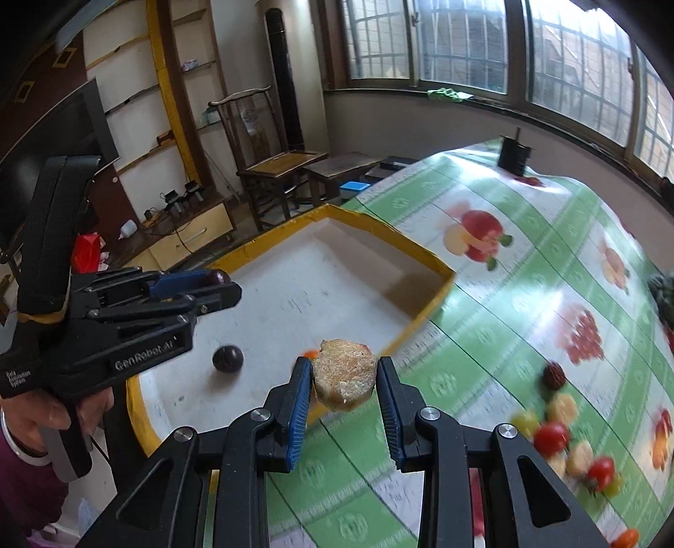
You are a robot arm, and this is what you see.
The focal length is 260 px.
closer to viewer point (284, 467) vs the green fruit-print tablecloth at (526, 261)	point (284, 467)
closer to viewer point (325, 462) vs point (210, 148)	point (325, 462)
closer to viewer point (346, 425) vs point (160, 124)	point (346, 425)
